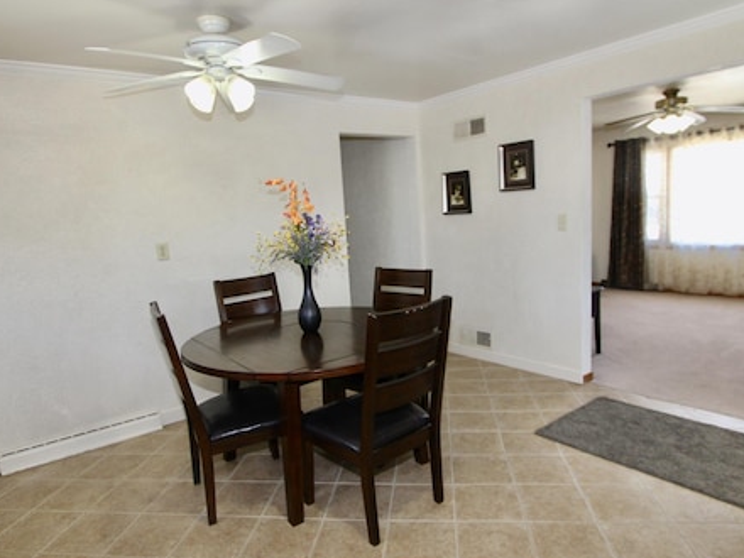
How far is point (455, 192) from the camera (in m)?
4.56
